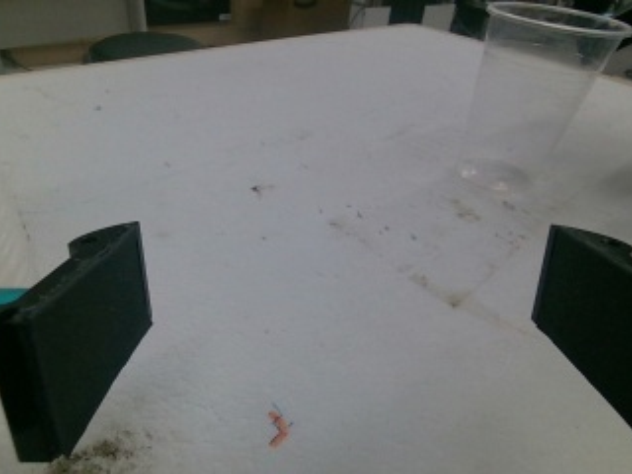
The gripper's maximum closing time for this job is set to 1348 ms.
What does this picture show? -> Two dark gripper fingers frame a smudged white tabletop with a clear plastic cup and a small orange-red scrap on it.
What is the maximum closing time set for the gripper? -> The maximum closing time is set to 1348 ms.
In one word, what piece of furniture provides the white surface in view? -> Table
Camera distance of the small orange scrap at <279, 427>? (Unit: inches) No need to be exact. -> 5
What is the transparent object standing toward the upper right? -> It is a clear plastic cup.
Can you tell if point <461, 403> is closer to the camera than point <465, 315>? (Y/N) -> Y
